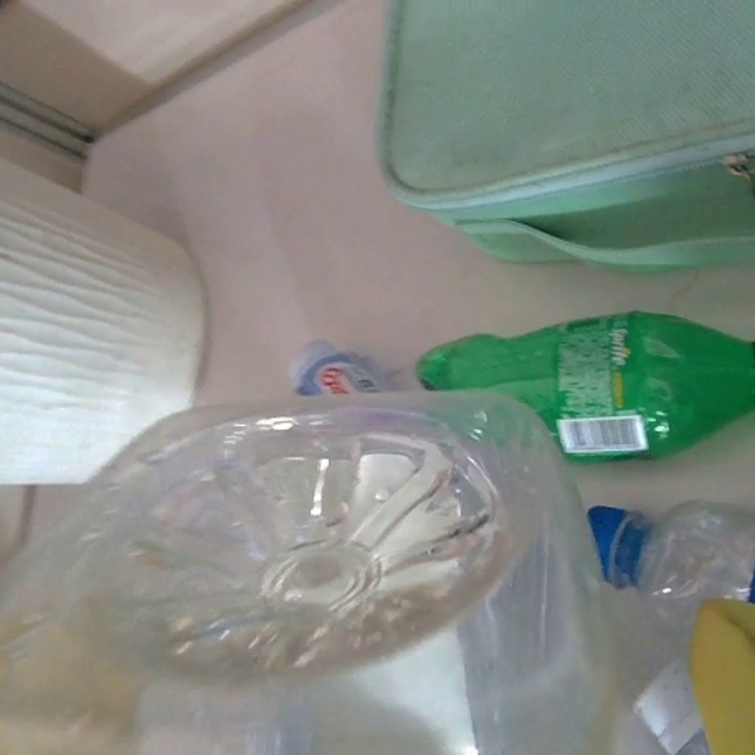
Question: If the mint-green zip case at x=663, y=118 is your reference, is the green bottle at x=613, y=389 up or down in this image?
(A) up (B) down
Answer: B

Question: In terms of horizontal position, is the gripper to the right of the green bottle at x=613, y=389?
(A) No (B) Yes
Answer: A

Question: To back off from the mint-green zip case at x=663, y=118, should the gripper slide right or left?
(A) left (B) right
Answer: A

